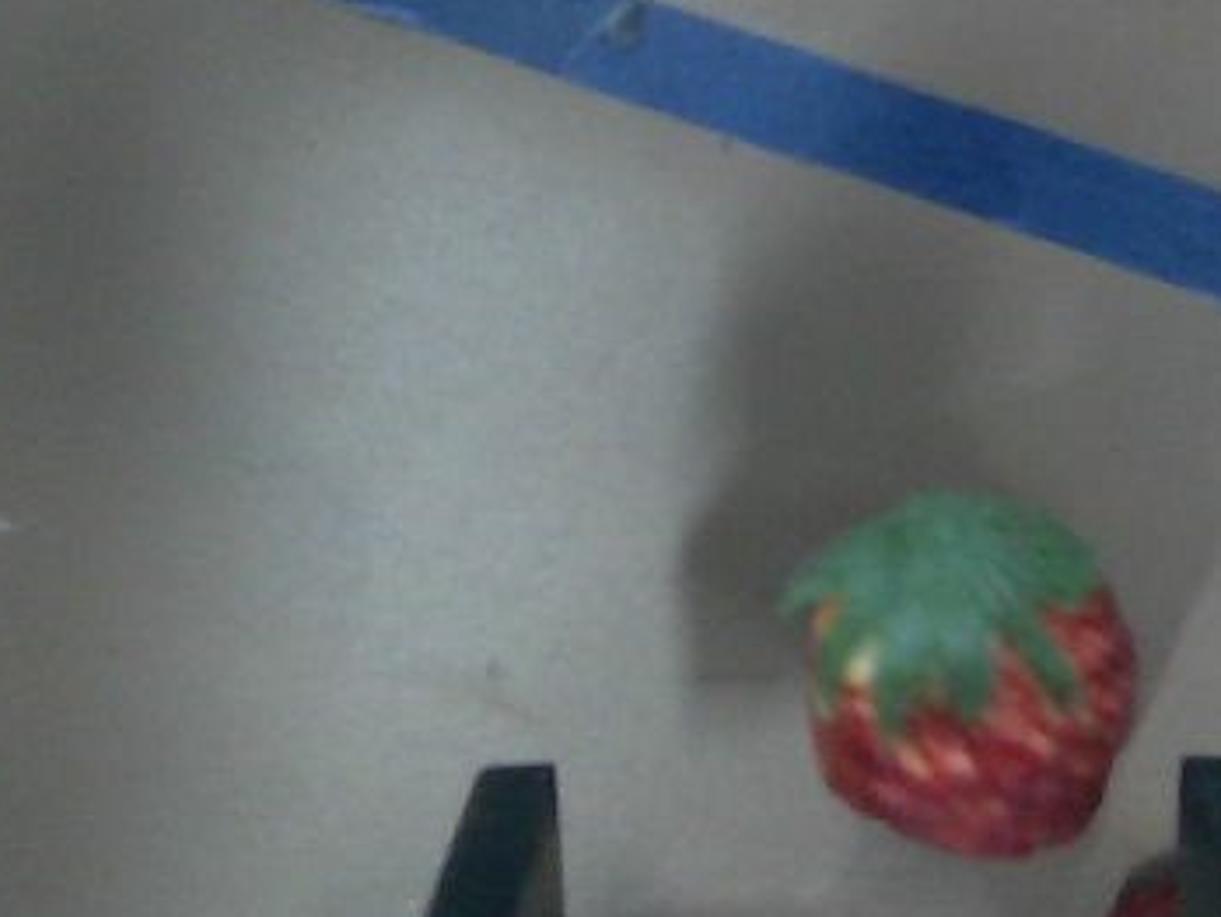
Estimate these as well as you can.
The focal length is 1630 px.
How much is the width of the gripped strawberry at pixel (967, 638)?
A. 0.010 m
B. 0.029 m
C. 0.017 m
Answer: B
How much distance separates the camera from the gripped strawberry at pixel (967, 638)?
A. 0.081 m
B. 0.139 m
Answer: B
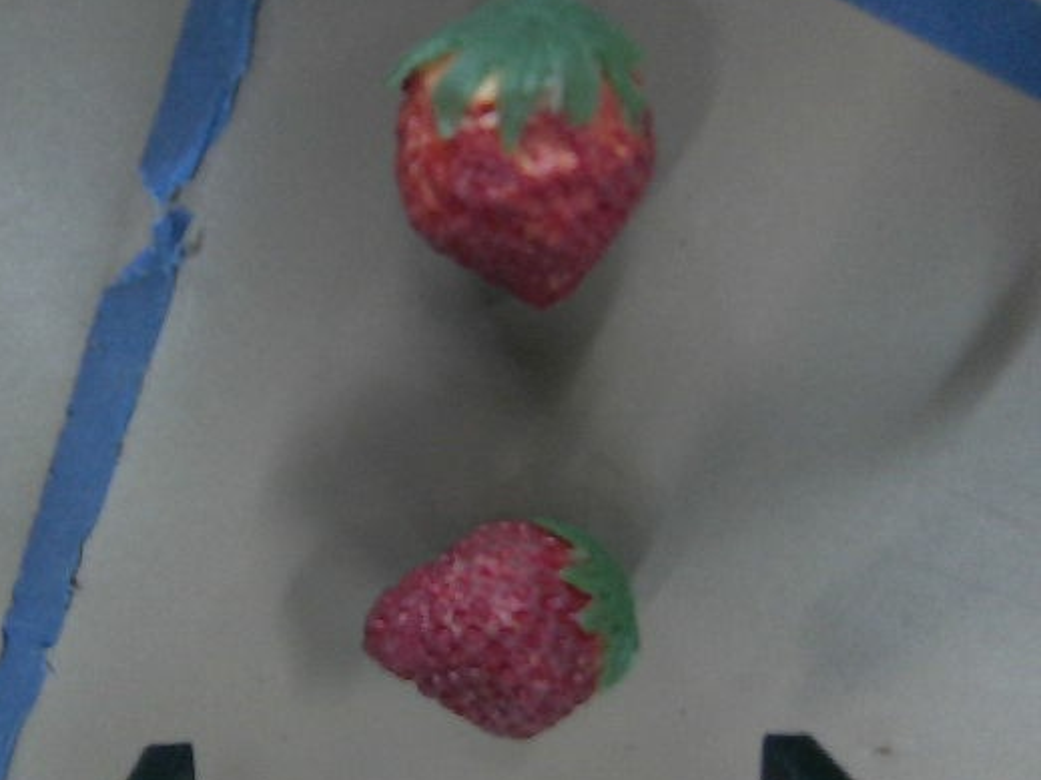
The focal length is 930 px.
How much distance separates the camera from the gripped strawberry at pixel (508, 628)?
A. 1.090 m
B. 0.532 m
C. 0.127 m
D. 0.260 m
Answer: C
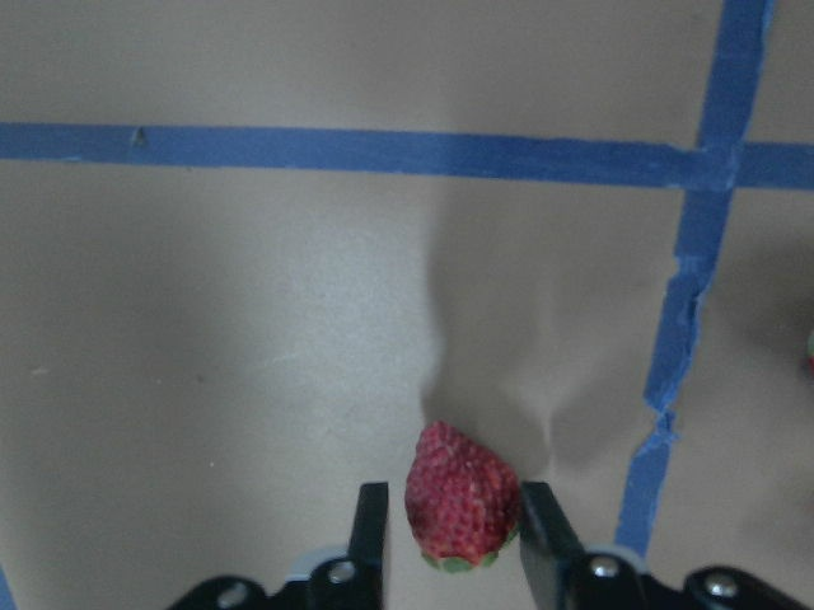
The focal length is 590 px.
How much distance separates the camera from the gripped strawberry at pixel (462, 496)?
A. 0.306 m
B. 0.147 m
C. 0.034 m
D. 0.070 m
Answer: B
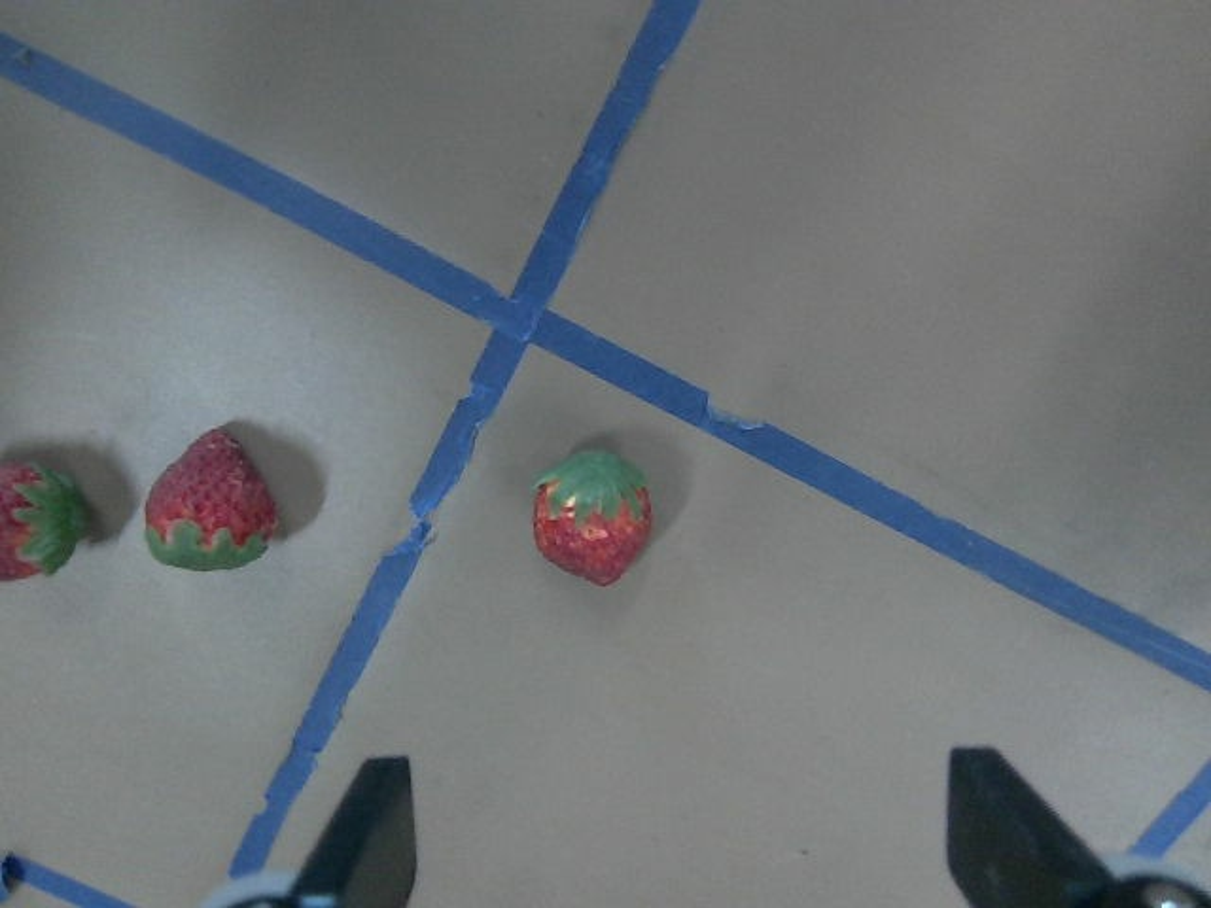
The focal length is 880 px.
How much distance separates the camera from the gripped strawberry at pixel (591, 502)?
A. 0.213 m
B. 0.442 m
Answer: A
